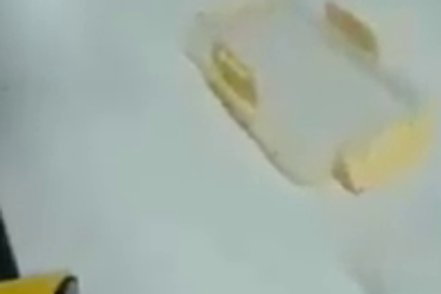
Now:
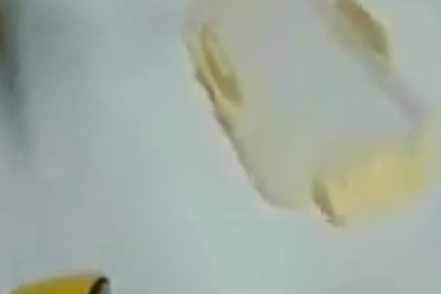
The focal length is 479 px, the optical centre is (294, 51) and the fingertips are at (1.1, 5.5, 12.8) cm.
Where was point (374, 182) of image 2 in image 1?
[385, 157]
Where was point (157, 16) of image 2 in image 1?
[160, 37]
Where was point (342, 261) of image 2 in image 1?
[365, 224]
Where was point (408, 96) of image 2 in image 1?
[402, 86]
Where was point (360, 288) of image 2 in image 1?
[385, 245]
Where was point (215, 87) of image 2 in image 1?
[231, 91]
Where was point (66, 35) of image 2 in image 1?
[76, 58]
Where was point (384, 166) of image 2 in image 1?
[392, 144]
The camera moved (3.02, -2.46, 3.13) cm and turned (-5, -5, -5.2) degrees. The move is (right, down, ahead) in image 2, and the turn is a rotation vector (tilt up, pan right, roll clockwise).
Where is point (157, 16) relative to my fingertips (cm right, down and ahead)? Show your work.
In image 1: (160, 37)
Lens distortion: small
Corrected for the turn = (160, 37) rotated by (5, 5, 5.2) degrees = (207, -14)
Disparity in x = 207 - 157 = 50 px
Pixels from centre = 207 - 294 = -87 px
Depth = (focal length * move right - pixels from centre * move ahead) / disparity = (479 * 3.02 - (-87) * 3.13) / 50 = (1446.58 - (-272.31)) / 50 = 1718.89 / 50 = 34.4 cm
Right of the camera ~ -10.1 cm
Down from the camera ~ -2.6 cm
From the fingertips = (right, down, depth) - fingertips = (-10.1, -2.6, 34.4) - (1.1, 5.5, 12.8) = (-11.2, -8.1, 21.6) cm
Between the fingers? no
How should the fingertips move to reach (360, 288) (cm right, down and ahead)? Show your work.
In image 1: (385, 245)
Lens distortion: too large to triangulate
Estimated depth ~ 19.7 cm
Right of the camera ~ 3.0 cm
Down from the camera ~ 10.7 cm
From the fingertips = (right, down, depth) - fingertips = (3.0, 10.7, 19.7) - (1.1, 5.5, 12.8) = (1.9, 5.2, 6.9) cm
Between the fingers? no
